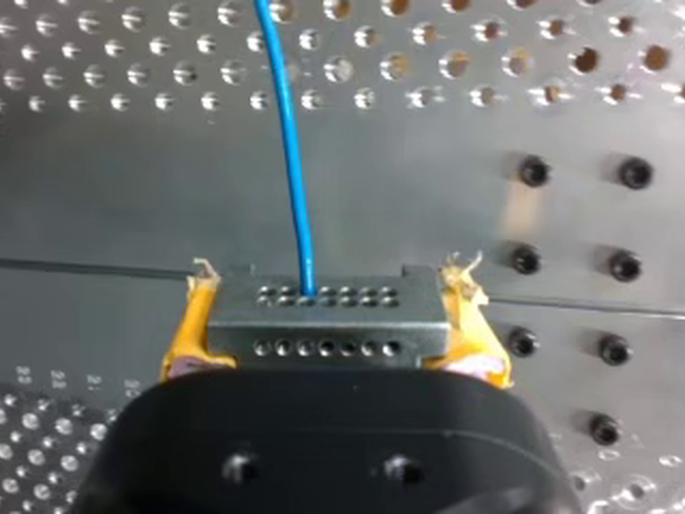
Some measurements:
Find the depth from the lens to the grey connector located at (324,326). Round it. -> Approx. 11 cm
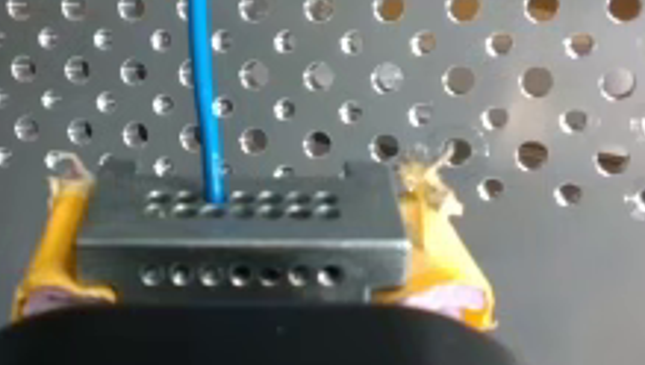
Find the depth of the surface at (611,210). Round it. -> Approx. 25 cm
